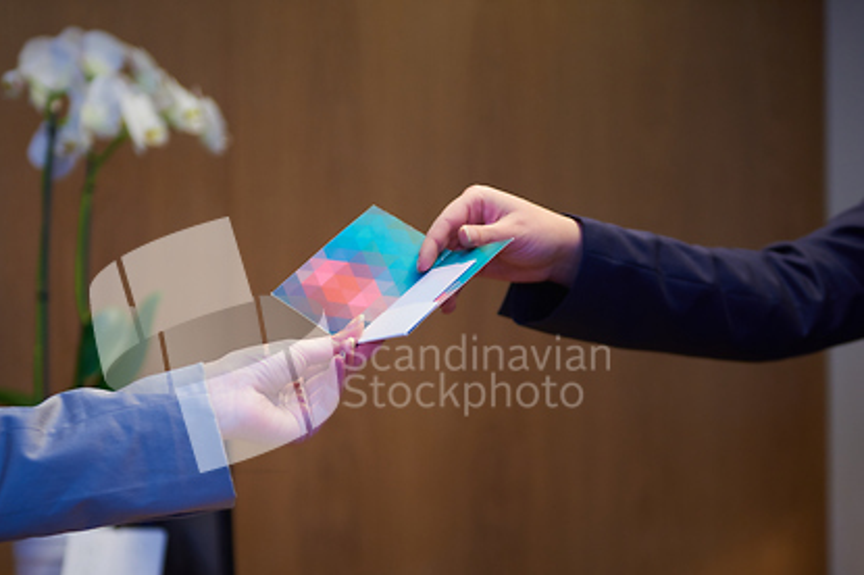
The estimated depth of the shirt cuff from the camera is 1.1m.
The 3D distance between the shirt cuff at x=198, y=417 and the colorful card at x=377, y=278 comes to 0.2m.
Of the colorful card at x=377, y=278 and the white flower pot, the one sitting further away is the white flower pot.
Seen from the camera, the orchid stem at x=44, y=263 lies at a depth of 1.9m.
